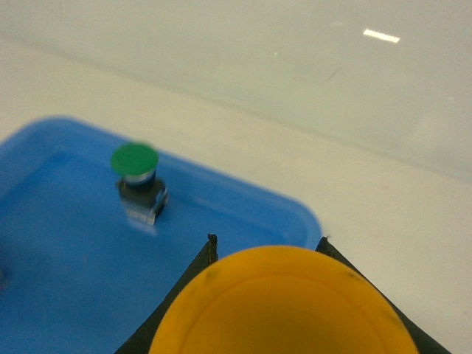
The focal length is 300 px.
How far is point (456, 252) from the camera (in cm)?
30.8
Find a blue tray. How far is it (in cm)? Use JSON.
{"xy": [85, 271], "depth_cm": 24.8}
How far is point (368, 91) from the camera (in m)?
0.379
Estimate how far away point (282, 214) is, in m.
0.282
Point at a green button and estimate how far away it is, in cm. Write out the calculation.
Pixel: (133, 158)
Opposite edges: (110, 159), (158, 159)
Span in pixels = 158 - 110 = 48 px
Real span ≈ 3.7 cm
Depth = focal length * real span / span in pixels = 300 * 3.7 / 48 = 23.1 cm
